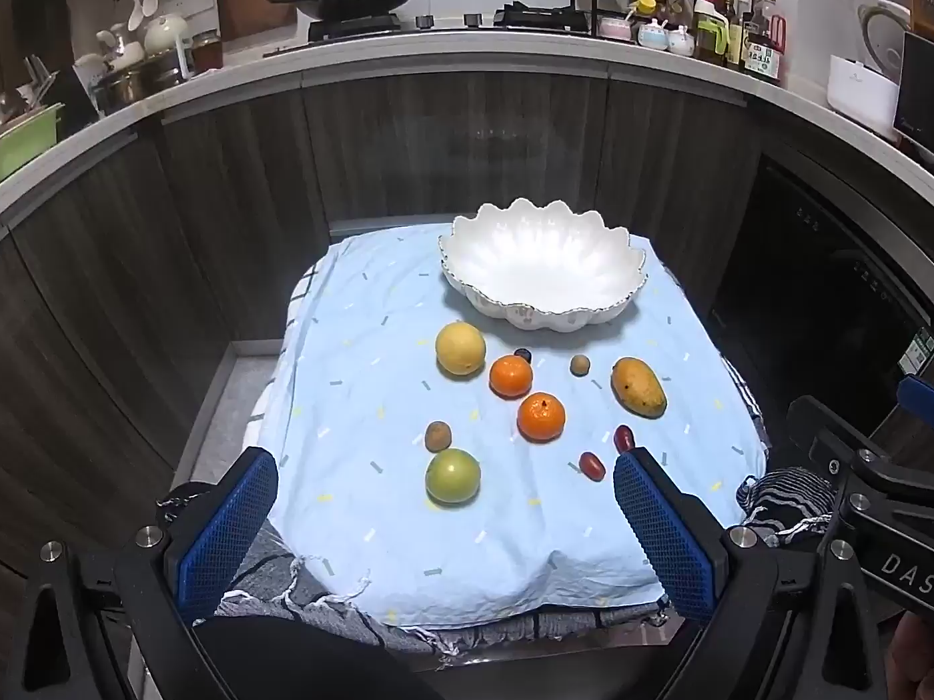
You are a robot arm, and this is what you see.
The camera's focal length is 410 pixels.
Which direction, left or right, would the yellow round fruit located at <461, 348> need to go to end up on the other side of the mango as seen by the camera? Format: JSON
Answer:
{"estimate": "right"}
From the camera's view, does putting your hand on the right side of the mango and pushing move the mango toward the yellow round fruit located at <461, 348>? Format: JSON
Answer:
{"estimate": "yes"}
